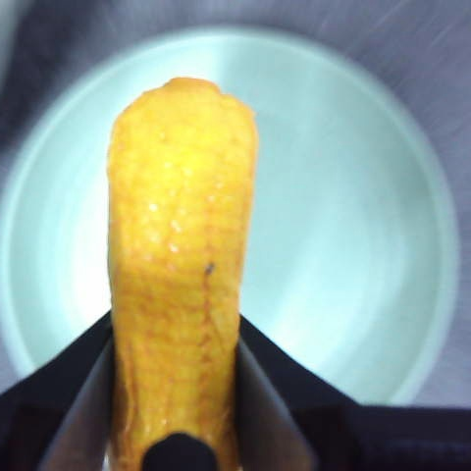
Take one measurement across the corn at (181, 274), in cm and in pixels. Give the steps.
Real span ≈ 2.9 cm
Edges: (109, 274), (241, 274)
Apparent span = 241 - 109 = 132 px
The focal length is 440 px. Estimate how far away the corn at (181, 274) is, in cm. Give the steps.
Distance from the camera = focal length * real span / apparent span = 440 * 2.9 / 132 = 9.7 cm
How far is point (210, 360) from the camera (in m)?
0.094
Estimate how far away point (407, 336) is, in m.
0.209
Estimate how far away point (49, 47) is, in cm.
21.0
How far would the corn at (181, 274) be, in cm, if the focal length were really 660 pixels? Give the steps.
Distance from the camera = focal length * real span / apparent span = 660 * 2.9 / 132 = 14.5 cm
